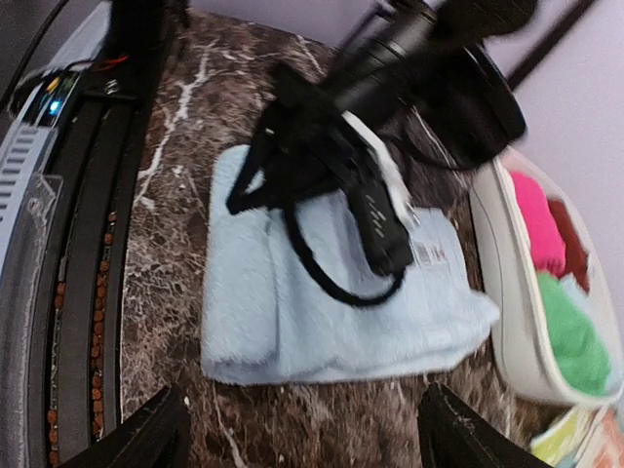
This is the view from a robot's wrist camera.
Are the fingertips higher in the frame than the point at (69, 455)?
yes
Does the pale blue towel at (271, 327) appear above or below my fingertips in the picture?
above
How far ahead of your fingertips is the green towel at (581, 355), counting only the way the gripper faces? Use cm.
10.2
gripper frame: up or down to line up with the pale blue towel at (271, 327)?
down
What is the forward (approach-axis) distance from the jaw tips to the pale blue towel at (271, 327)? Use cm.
9.4
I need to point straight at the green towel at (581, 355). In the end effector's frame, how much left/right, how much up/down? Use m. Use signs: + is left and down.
-0.278, 0.124
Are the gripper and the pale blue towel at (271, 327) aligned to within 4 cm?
no
